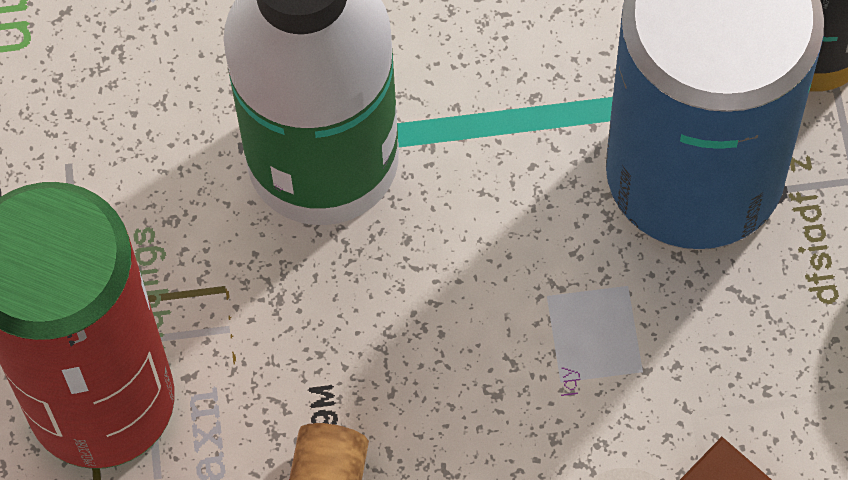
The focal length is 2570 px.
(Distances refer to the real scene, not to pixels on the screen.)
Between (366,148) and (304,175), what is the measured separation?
2.4cm

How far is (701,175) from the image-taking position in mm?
874

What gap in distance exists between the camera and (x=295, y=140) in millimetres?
878

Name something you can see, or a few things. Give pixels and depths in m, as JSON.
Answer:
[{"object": "can", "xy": [79, 328], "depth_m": 0.788}]

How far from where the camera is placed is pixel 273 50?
2.773ft

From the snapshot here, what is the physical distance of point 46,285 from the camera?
2.593 feet

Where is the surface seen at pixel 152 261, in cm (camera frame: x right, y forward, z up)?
(-9.9, 93.9, -0.8)

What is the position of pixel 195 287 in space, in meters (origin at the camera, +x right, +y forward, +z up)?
(-0.083, 0.934, -0.017)

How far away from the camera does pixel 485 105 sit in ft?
3.155

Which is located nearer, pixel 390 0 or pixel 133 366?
pixel 133 366

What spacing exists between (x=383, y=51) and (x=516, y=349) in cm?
12.8

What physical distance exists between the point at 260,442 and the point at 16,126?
157 mm

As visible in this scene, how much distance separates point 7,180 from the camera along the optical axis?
3.127ft

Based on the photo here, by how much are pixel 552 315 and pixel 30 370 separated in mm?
205

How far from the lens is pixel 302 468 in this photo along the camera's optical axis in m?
0.882

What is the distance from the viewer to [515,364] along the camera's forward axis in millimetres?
920

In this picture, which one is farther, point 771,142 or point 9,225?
point 771,142

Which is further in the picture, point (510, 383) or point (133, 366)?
point (510, 383)
